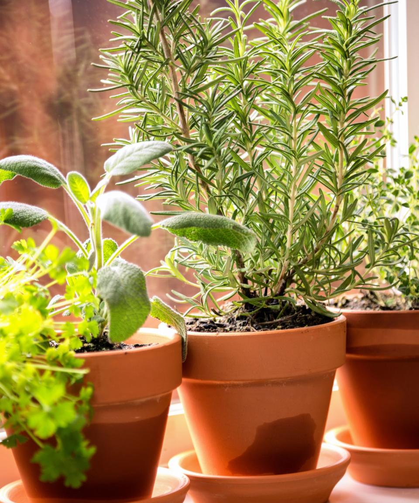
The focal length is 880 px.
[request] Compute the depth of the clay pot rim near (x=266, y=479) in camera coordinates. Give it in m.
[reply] approx. 0.718 meters
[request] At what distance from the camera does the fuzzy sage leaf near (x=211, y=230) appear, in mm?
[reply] approx. 668 millimeters
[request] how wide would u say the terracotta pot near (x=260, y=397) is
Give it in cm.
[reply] approx. 14.4 centimeters
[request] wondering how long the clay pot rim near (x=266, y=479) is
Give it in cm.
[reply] approx. 14.6 centimeters
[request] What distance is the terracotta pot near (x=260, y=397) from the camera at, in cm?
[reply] approx. 72.6 centimeters
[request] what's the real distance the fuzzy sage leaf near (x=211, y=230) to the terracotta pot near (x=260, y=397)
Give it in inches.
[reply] approx. 6.1 inches
